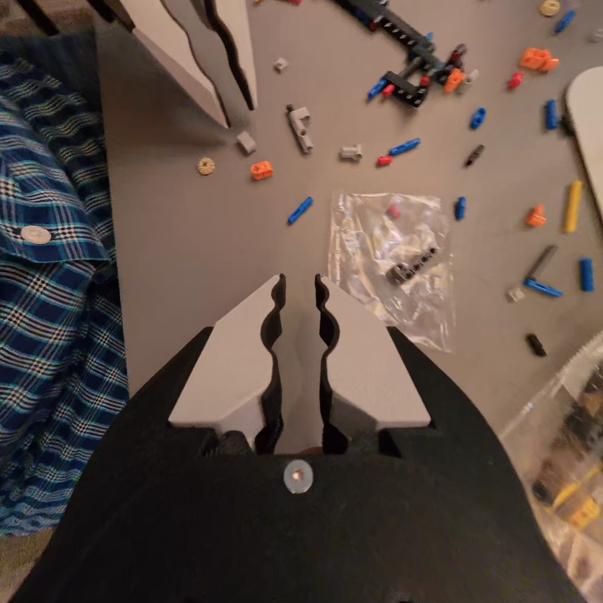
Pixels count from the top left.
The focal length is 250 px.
Which lies at a shorter distance from the camera: the spot at (559, 473) or the spot at (13, 243)?
spot at (13, 243)
i need the depth for the spot at (218, 195)
(Unit: m) Digits only.
0.19
Give the depth of the spot at (20, 210) relative to the camera. (Unit: m) Digits only.
0.12
